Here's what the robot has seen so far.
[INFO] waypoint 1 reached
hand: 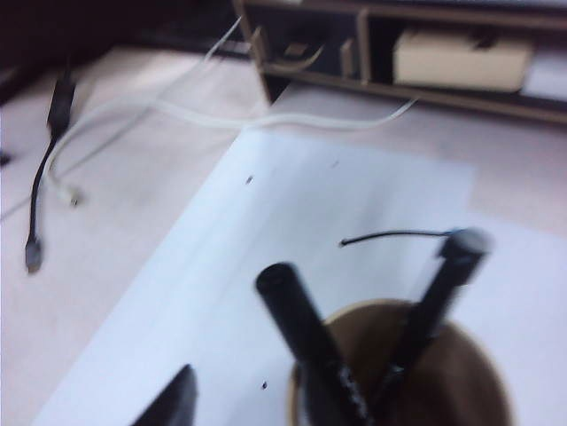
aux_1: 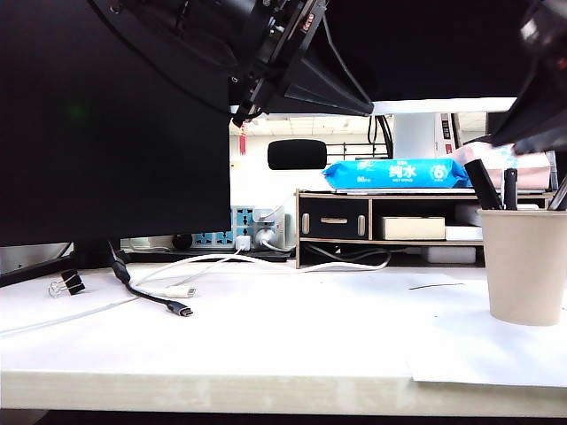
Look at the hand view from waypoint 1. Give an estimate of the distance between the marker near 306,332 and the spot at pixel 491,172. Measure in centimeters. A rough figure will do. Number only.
23
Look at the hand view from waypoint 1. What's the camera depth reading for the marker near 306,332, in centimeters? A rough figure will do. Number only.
13
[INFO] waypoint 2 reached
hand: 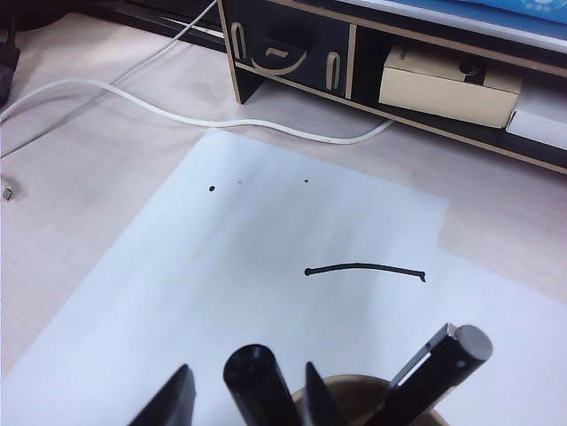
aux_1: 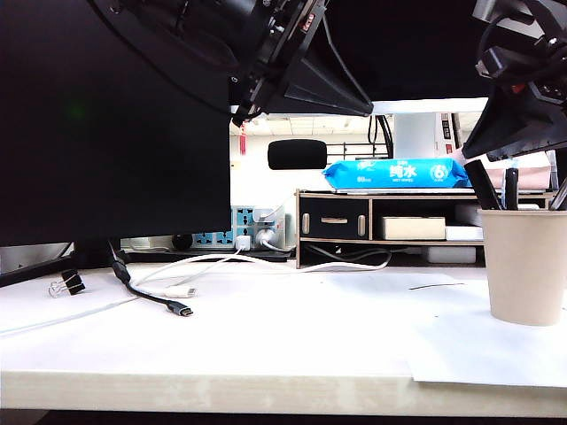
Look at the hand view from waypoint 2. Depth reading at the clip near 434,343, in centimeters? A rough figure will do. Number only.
12
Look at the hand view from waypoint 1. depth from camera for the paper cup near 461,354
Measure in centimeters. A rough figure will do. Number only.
15
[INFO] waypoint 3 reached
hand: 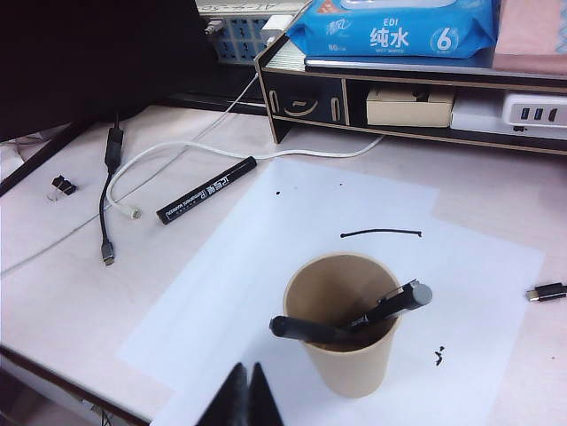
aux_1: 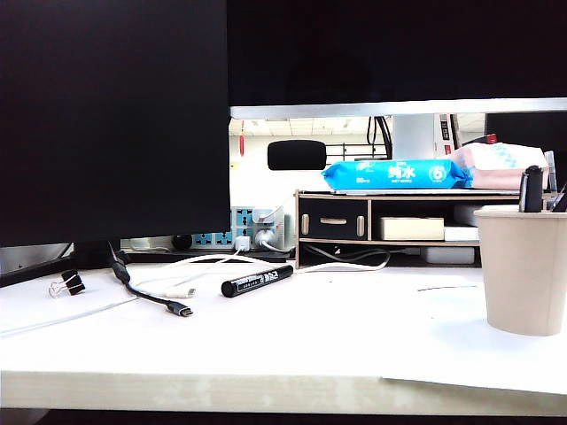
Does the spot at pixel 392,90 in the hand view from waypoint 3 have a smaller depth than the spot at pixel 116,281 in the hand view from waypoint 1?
No.
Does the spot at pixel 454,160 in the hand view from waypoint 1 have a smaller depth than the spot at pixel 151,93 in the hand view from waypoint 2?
Yes.
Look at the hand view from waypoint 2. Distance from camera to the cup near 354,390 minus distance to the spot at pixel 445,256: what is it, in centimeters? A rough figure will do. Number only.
-13
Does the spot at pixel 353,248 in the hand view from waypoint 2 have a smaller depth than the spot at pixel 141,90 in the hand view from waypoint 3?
Yes.
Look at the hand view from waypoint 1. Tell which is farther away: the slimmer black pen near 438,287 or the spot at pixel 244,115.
spot at pixel 244,115
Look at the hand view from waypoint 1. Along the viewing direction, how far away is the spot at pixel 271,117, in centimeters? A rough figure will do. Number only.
39
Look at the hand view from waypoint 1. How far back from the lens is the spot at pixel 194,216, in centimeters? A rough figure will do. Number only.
33
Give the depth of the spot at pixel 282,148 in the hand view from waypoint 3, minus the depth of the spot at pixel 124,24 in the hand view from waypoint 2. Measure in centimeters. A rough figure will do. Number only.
8
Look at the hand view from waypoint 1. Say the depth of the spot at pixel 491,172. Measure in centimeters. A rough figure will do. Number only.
30
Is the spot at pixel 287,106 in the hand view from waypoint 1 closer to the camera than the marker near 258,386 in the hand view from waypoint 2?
No.
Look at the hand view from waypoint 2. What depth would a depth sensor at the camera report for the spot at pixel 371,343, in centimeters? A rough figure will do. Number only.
24
